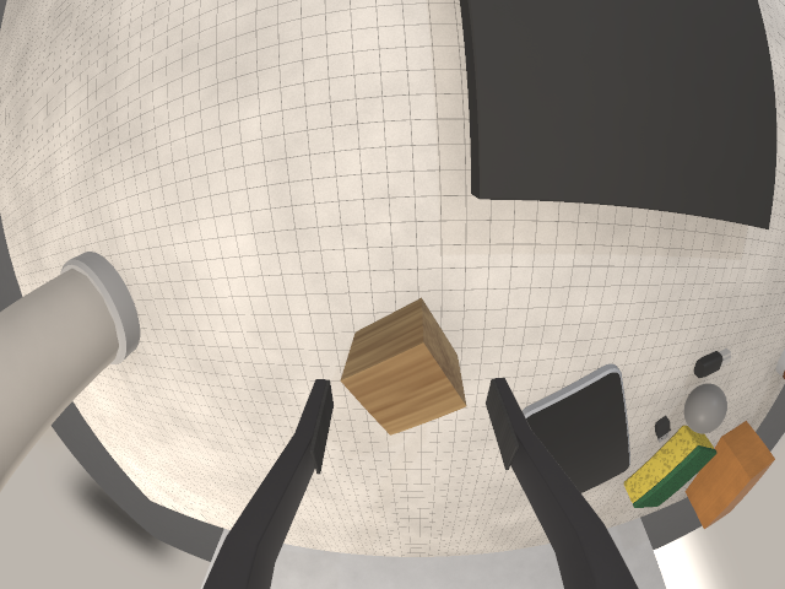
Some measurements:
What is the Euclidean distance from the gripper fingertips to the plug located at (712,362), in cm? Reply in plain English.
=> The gap between the jaw tips and the plug located at (712,362) is about 24.1 centimeters.
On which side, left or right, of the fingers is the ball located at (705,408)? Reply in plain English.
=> The lateral correction needed for the ball located at (705,408) is to the right.
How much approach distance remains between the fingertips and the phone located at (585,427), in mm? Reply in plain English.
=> The axial distance from the jaws to the phone located at (585,427) is 27 millimeters.
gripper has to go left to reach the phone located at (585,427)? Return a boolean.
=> false
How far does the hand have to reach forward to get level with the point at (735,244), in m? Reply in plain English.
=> The approach depth from the fingertips to the point at (735,244) is about 0.030 meters.
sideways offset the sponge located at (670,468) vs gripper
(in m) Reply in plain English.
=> For the fingers to line up with the sponge located at (670,468), the hand should shift 0.256 meters right.
